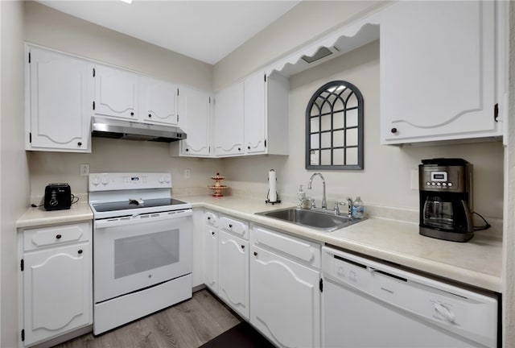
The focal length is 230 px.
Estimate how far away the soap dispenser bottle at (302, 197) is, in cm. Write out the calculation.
Edge pixels: (302, 184), (301, 208)
Real size ≈ 20.1 cm
Size in pixels = √((302 − 301)² + (208 − 184)²) = 24 px
Distance = focal length × real size / size in pixels = 230 × 20.1 / 24 = 192.6 cm
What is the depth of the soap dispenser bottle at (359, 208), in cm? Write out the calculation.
Edge pixels: (358, 196), (358, 218)
Real size ≈ 15.3 cm
Size in pixels = 218 − 196 = 22 px
Distance = focal length × real size / size in pixels = 230 × 15.3 / 22 = 160.0 cm
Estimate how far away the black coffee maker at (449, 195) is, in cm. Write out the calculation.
Edge pixels: (445, 158), (446, 240)
Real size ≈ 38.7 cm
Size in pixels = √((446 − 445)² + (240 − 158)²) = 82 px
Distance = focal length × real size / size in pixels = 230 × 38.7 / 82 = 108.5 cm
